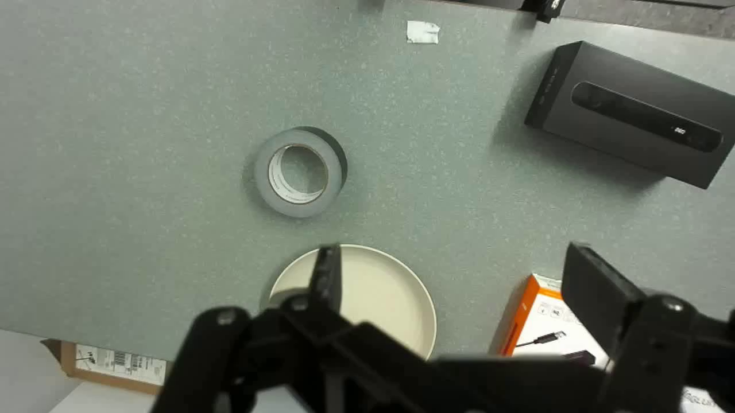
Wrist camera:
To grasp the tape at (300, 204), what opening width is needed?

The width of the tape at (300, 204) is 11.6 centimetres.

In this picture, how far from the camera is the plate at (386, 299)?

The camera's distance to the plate at (386, 299) comes out to 63.6 centimetres.

